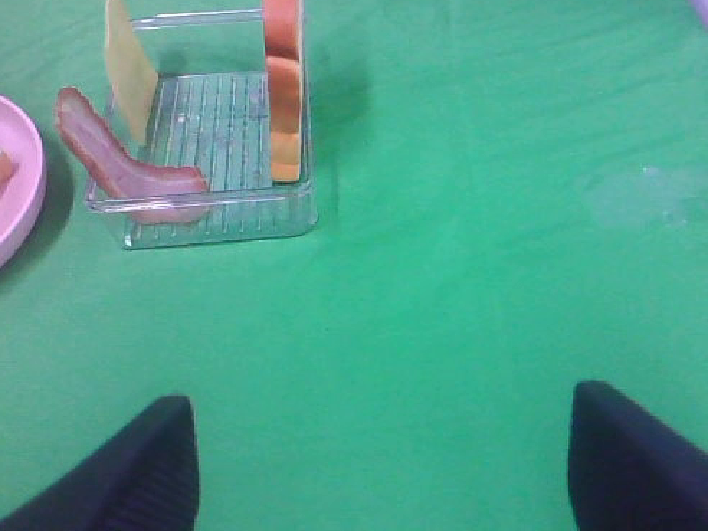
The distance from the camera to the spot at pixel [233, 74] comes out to 56.5 centimetres.
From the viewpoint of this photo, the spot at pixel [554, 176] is 48.2 centimetres away.
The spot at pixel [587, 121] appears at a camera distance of 51.4 centimetres.
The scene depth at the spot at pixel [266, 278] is 44.2 centimetres.
